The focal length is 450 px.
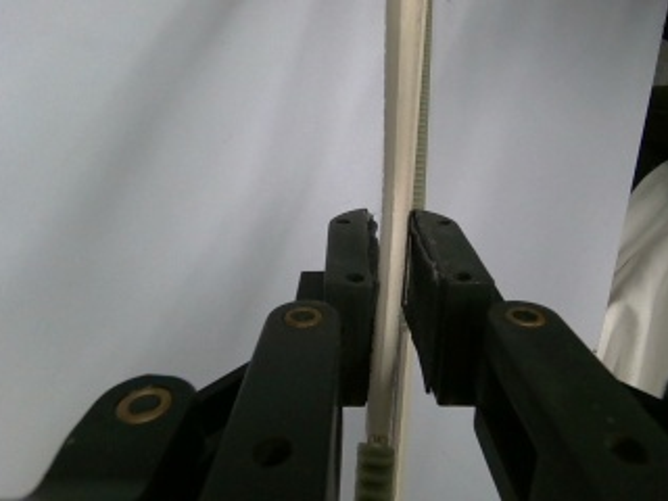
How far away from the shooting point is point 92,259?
5.43 inches

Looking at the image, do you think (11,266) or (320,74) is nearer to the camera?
(11,266)

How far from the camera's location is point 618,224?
0.197 m

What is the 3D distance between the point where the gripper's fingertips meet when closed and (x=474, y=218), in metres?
0.078

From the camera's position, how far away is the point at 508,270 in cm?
17.4

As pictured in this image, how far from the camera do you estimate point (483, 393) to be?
0.075m

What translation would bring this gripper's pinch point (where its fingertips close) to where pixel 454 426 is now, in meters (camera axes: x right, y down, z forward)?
(0.024, 0.058, 0.042)

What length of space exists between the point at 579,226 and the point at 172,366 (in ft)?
0.556

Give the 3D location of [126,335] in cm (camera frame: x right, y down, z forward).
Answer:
(-6.0, 2.5, 13.5)

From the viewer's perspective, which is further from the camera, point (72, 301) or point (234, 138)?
point (234, 138)

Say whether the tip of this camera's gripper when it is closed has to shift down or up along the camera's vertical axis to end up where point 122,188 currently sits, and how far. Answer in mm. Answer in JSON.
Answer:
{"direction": "up", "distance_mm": 21}

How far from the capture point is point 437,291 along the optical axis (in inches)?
3.08

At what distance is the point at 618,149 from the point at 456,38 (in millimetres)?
95

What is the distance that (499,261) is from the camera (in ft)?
0.573

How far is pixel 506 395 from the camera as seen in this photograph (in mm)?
69

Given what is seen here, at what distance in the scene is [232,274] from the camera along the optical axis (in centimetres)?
14.7

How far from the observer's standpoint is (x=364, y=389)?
0.083 m

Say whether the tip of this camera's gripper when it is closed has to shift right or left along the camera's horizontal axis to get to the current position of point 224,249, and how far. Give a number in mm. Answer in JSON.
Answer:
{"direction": "left", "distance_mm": 52}

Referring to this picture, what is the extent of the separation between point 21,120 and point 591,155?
22.3 cm

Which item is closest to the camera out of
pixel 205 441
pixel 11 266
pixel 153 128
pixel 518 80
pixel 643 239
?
pixel 205 441

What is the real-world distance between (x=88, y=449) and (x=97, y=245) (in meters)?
0.099

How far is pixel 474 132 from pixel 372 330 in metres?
0.133

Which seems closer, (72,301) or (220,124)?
(72,301)

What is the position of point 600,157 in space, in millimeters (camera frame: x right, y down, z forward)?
(125, -44, 205)

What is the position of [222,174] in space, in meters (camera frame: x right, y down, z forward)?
(-0.037, -0.026, 0.155)

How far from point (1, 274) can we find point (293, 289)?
8.2 cm

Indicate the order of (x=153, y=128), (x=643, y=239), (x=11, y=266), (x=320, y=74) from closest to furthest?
(x=11, y=266), (x=153, y=128), (x=320, y=74), (x=643, y=239)
